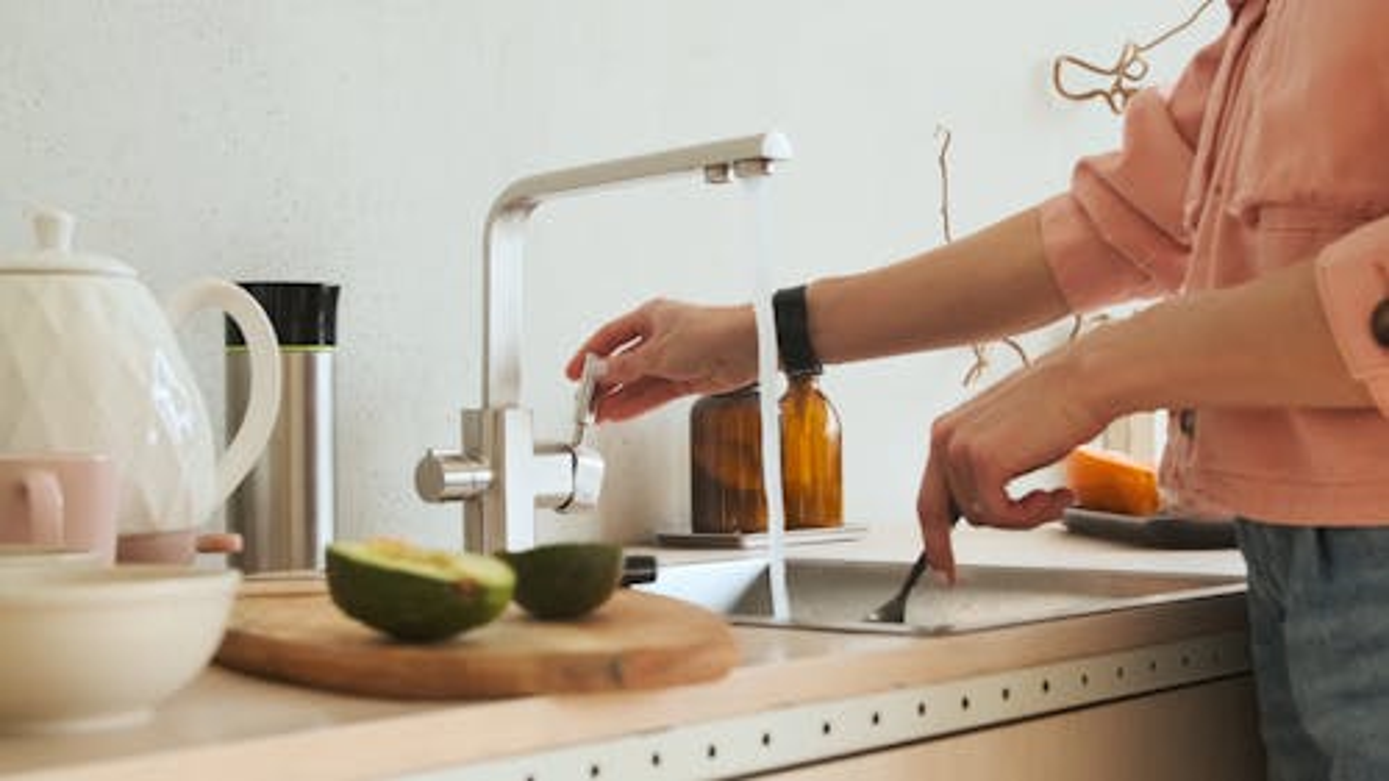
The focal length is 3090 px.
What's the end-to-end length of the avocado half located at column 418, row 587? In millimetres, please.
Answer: 97 mm
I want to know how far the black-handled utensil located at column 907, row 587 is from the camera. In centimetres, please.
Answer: 218 cm
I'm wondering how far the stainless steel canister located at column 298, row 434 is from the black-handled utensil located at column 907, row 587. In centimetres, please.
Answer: 45 cm
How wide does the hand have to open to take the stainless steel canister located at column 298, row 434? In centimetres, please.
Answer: 7 cm
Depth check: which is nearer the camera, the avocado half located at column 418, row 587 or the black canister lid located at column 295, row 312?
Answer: The avocado half
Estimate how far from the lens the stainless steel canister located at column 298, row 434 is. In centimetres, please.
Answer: 223 cm
